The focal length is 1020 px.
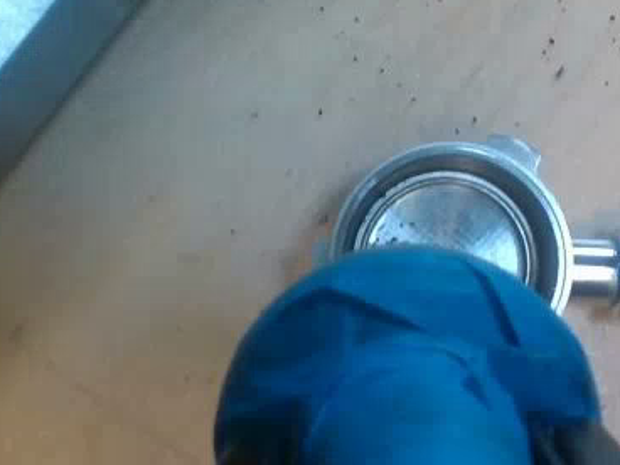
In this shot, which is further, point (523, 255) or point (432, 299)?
point (523, 255)

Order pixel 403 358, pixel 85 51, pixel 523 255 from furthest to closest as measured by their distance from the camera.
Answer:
pixel 85 51 > pixel 523 255 > pixel 403 358

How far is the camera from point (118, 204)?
286 millimetres

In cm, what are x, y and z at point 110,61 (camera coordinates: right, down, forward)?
(-5.5, -4.7, 29.0)

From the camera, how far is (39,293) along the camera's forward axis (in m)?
0.282

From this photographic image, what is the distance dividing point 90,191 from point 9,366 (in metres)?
0.052

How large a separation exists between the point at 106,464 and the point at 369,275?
176mm

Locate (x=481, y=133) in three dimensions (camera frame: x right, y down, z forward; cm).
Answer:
(4.9, -2.8, 29.1)

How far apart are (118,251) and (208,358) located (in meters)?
0.038

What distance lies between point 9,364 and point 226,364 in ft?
0.188

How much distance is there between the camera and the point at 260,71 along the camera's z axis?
29.2cm

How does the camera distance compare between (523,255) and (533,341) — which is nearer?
(533,341)

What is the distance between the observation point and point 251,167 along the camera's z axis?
288 mm

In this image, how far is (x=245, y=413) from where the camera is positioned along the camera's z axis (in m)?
0.116

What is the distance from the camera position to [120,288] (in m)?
0.282

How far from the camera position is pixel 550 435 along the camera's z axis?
10.7 cm

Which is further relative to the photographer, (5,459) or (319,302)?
(5,459)

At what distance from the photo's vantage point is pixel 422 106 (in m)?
0.291

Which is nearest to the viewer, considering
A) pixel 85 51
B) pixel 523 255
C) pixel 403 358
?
pixel 403 358

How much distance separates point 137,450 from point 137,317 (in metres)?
0.036

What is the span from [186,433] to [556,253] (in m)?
0.111

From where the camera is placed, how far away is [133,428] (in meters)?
0.277

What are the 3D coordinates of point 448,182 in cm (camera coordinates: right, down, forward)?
(3.5, -1.3, 25.6)
